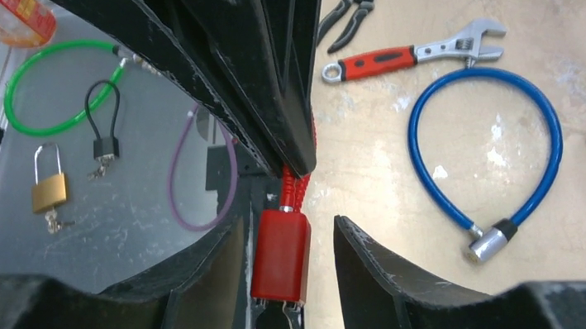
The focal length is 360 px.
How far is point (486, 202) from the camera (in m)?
0.43
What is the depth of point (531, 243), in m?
0.40
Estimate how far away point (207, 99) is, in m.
0.11
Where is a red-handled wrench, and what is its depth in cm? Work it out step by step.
Pixel: (373, 63)
Edge pixels: (327, 81), (504, 34)
Size in the image = sqrt((504 - 327)^2 + (81 - 34)^2) = 183 px
True size ≈ 25.4 cm
Depth = focal length * true size / size in the image = 360 * 25.4 / 183 = 50.0 cm
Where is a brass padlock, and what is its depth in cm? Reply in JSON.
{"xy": [49, 191], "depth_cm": 53.0}
